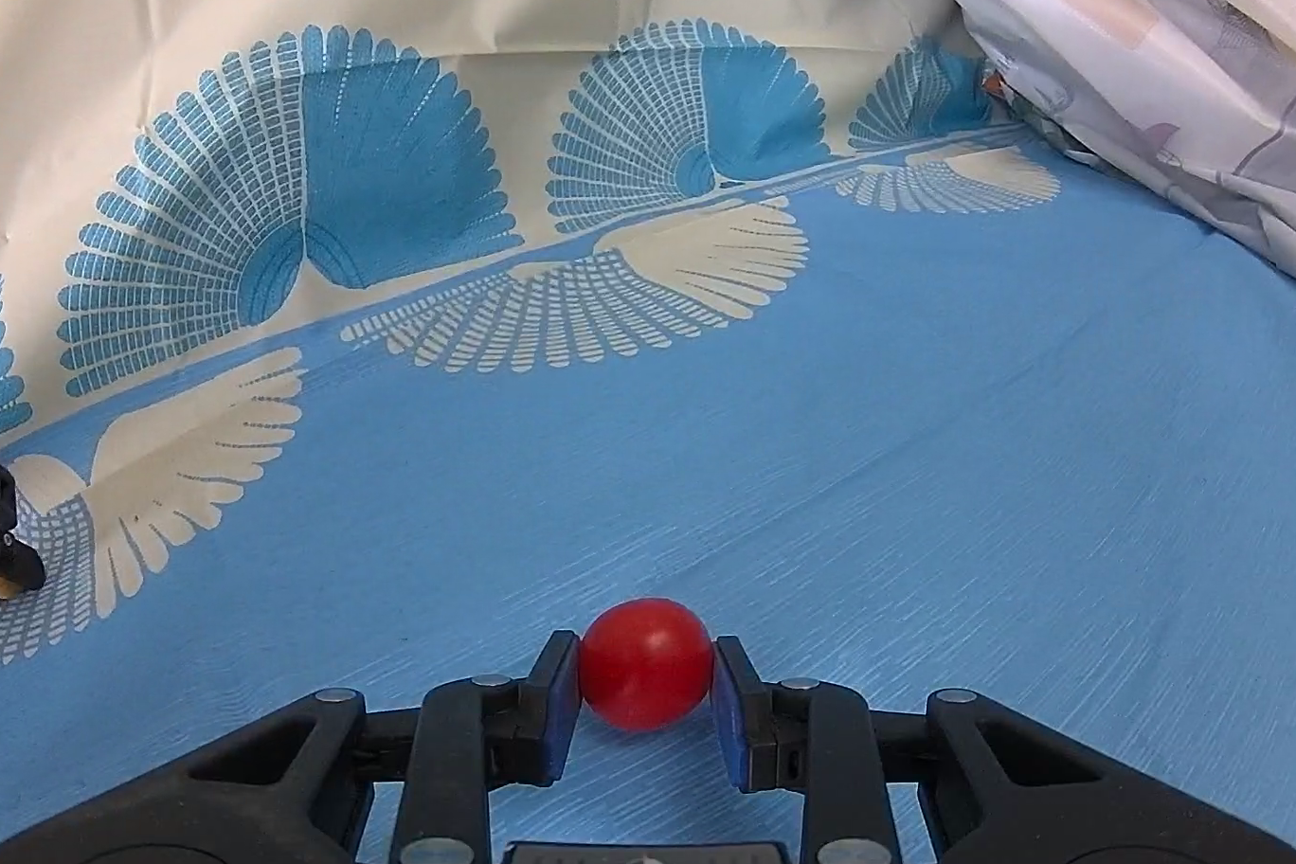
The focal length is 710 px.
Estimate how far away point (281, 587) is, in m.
0.201
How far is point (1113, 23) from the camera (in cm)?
36.1
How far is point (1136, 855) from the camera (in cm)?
4.8
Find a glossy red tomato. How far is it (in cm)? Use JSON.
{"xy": [646, 655], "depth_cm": 12.7}
